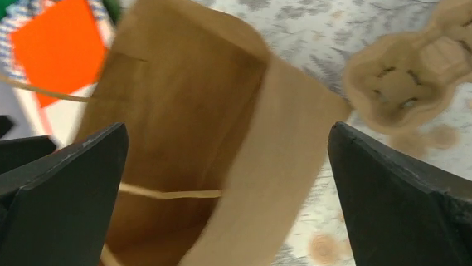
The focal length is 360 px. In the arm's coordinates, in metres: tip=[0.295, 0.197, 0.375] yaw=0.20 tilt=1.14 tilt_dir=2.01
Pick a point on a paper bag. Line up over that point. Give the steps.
Paper bag: at (228, 115)
Where the gripper would land: (363, 150)
Gap right in the image ≈ -0.154 m
Gap up in the image ≈ 0.047 m
Image right, in the arm's axes = (cos(yaw), sin(yaw)) = (cos(0.20), sin(0.20)) = (0.980, 0.199)
Image up, in the arm's axes = (-sin(yaw), cos(yaw)) = (-0.199, 0.980)
Move = gap right × image right + gap up × image up = -0.154 × (0.980, 0.199) + 0.047 × (-0.199, 0.980) = (-0.160, 0.015) m
Target = tip + move = (0.295, 0.197) + (-0.160, 0.015) = (0.135, 0.212) m
Length of the move = √((-0.160)² + 0.015²) = 0.161 m
Lined up already (within 0.02 m)? 0.161 ≥ 0.02, so no
